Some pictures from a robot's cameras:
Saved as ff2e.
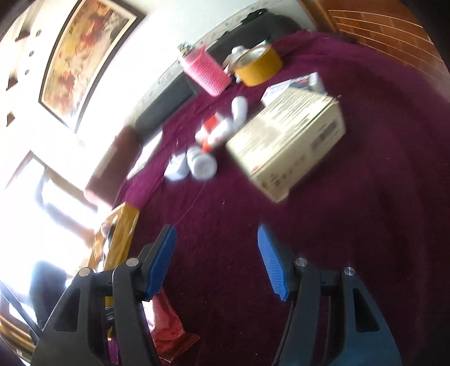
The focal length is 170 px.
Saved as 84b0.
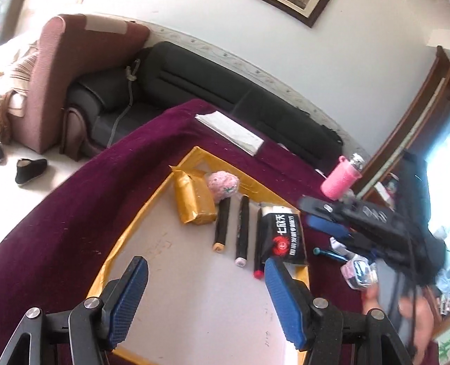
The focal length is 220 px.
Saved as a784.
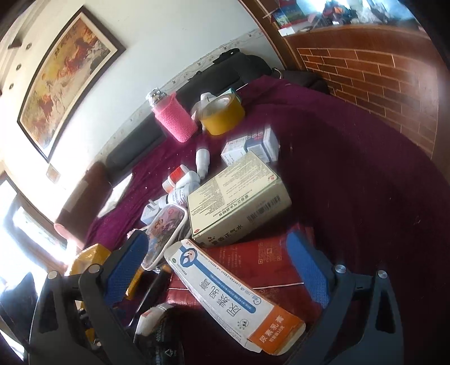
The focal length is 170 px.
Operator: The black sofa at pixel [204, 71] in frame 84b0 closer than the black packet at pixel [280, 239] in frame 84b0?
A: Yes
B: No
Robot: B: No
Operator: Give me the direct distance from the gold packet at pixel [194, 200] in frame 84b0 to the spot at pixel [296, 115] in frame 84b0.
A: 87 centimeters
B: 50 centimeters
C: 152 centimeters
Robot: C: 152 centimeters
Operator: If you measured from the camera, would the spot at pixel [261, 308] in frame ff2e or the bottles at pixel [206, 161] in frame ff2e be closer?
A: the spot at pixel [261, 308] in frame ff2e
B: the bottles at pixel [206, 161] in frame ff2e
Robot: A: the spot at pixel [261, 308] in frame ff2e
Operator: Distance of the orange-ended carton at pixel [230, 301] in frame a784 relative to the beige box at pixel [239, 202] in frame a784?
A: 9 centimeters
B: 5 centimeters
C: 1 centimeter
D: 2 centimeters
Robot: A: 9 centimeters
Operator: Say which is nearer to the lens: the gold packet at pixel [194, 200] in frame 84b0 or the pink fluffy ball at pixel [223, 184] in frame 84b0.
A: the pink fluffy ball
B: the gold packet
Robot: B: the gold packet
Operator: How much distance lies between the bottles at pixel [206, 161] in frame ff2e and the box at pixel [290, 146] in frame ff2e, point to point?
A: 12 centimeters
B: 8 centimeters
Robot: A: 12 centimeters
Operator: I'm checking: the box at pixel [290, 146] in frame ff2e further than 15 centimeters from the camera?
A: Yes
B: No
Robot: B: No
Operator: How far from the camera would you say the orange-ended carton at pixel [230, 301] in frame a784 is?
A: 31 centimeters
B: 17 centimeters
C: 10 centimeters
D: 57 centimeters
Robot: C: 10 centimeters
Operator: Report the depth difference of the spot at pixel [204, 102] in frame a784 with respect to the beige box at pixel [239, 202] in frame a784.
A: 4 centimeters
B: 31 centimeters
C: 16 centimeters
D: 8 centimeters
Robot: B: 31 centimeters
